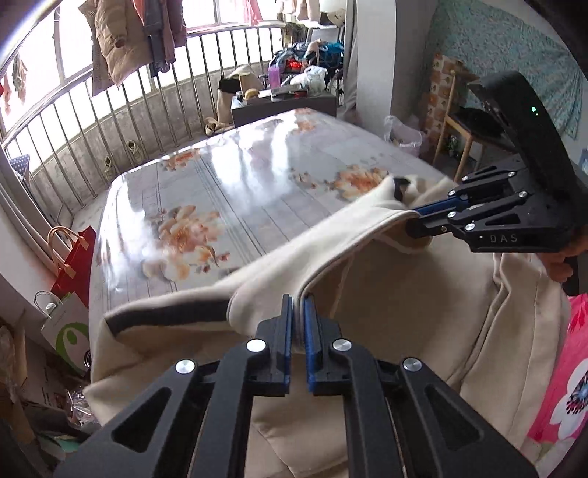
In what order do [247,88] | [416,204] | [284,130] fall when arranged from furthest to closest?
[247,88]
[284,130]
[416,204]

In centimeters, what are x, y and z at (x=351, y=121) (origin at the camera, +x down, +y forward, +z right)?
(-88.0, 149.0, 42.6)

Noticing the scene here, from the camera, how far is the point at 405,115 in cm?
132.2

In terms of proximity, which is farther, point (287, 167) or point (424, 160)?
point (424, 160)

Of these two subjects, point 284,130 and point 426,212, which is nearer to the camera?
point 426,212

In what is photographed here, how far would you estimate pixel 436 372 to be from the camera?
0.12 meters

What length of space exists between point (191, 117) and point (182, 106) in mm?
152

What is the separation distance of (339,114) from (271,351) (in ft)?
5.96

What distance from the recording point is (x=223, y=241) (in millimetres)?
255

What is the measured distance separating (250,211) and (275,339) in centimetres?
22.4

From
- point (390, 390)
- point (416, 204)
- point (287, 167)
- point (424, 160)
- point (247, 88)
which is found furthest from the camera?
point (424, 160)

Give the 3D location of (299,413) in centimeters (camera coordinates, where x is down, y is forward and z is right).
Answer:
(11.5, 11.7, 0.4)

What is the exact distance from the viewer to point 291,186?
32.2cm

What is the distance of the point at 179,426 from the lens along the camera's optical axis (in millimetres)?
40

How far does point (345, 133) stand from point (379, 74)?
115.6cm

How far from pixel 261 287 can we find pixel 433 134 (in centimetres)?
180.7

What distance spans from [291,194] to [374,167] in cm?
15.6

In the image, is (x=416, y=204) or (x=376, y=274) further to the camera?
(x=416, y=204)

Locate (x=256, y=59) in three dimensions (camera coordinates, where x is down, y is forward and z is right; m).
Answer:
(-1.799, 1.722, -0.369)

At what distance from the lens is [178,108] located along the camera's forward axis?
1.56 metres

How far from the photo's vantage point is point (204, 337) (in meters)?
0.16

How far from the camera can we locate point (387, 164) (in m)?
0.36

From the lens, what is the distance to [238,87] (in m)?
1.31
